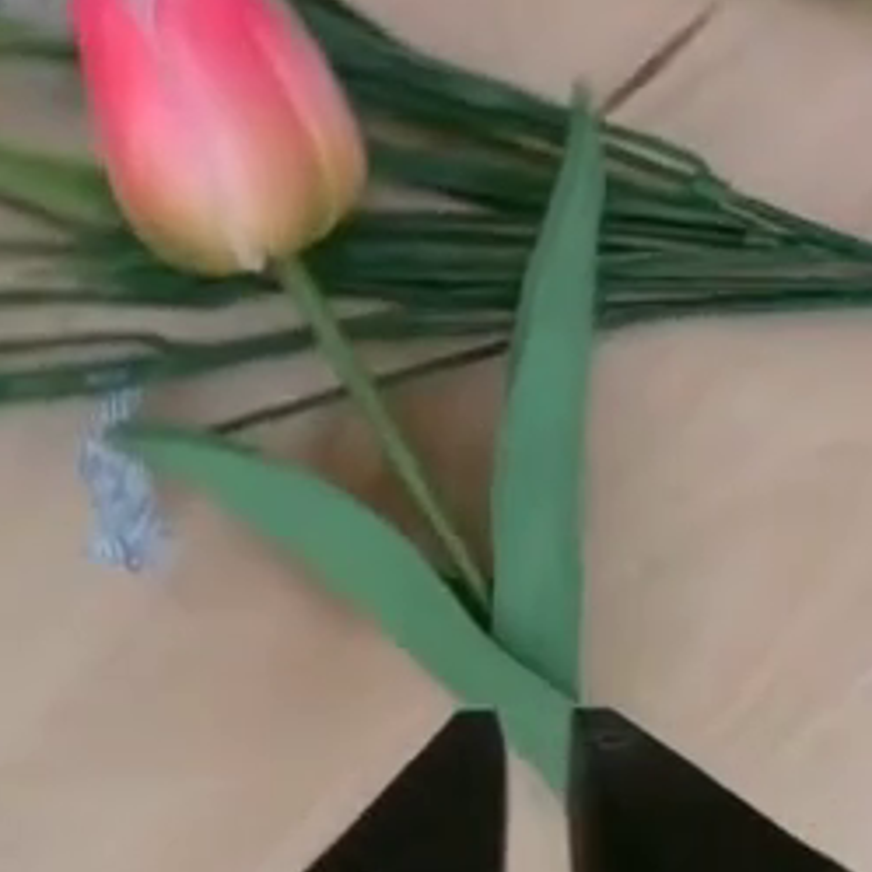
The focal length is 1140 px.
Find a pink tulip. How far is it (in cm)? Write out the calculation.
Pixel: (215, 96)
Edges: (96, 156), (316, 46)
Apparent size = sqrt((316 - 96)**2 + (156 - 46)**2) = 246 px
Actual size ~ 3.5 cm
Depth = focal length * actual size / apparent size = 1140 * 3.5 / 246 = 16.2 cm
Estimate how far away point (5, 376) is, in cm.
19.4
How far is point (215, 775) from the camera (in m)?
0.210
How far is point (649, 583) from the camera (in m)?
0.205
